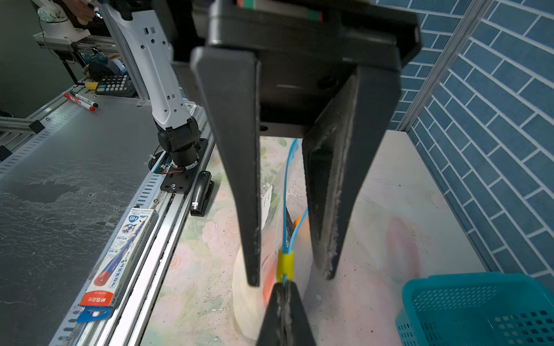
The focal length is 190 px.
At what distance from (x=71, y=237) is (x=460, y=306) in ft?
2.655

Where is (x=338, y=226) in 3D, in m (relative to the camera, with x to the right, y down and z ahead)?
(0.025, 0.019, 0.088)

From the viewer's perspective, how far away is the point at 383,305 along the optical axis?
0.392 metres

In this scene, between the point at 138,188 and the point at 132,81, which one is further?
the point at 132,81

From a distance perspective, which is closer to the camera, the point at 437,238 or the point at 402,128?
the point at 437,238

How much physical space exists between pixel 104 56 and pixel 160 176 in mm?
609

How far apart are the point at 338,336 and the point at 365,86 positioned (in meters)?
0.418

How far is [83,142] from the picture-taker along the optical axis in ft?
1.890

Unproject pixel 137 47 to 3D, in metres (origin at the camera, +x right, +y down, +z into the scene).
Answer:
(-0.222, -0.192, 0.299)

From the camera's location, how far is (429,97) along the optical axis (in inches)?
27.57

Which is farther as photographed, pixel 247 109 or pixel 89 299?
pixel 89 299

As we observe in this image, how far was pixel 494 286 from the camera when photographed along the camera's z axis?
0.344 m

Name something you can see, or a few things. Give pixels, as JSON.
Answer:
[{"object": "yellow slider", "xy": [285, 267]}, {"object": "light-blue zipper", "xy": [285, 195]}]

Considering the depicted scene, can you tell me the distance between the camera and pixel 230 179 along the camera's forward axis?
0.070 m

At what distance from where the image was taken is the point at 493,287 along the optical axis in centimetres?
34.6

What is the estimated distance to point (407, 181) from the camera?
61.0 cm

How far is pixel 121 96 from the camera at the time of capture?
0.732 metres

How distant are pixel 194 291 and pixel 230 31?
428mm
